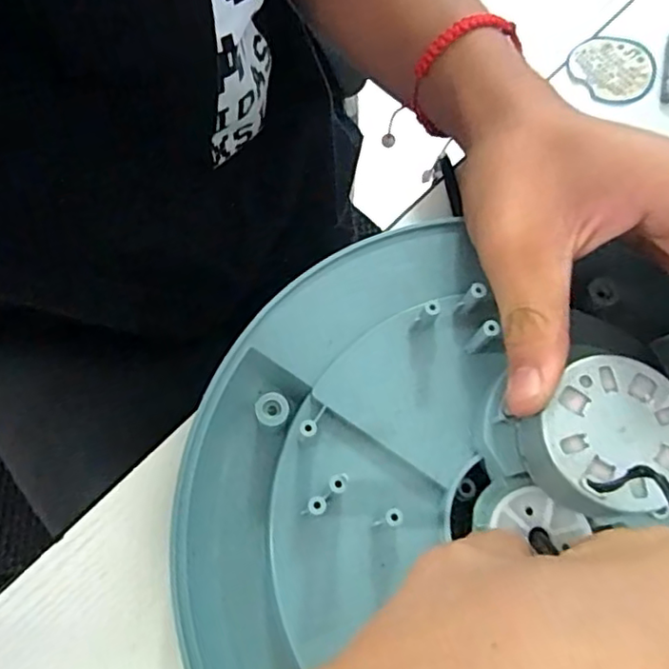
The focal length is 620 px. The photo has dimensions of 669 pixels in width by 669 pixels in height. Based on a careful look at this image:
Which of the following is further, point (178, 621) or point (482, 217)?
point (482, 217)

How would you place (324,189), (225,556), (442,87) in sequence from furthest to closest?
1. (324,189)
2. (442,87)
3. (225,556)

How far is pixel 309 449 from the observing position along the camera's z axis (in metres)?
0.23

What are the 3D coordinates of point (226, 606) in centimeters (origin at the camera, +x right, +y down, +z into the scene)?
(-3.8, 9.5, 21.6)

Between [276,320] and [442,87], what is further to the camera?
[442,87]

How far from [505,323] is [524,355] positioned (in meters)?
0.02

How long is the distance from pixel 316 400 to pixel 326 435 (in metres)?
0.01

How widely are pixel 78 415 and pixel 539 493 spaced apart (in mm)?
276

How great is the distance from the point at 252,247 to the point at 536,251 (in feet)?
0.72

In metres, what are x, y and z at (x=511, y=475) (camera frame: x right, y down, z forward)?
(0.060, 0.048, 0.218)

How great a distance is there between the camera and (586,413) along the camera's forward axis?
202mm

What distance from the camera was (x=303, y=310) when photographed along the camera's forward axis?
9.71 inches

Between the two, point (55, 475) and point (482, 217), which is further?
point (55, 475)

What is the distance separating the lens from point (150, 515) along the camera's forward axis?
23.8 centimetres

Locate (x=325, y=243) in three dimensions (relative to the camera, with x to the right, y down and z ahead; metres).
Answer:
(-0.006, -0.062, 0.414)

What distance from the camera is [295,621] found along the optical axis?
0.21m

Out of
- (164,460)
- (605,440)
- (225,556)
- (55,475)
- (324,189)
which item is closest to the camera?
(605,440)

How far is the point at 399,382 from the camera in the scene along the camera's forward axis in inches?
9.27

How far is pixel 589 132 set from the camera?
0.722ft

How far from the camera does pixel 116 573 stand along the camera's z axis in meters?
0.23

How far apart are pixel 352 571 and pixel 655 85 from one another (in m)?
0.29

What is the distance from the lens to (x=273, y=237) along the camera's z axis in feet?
1.32

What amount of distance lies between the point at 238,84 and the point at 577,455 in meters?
0.24
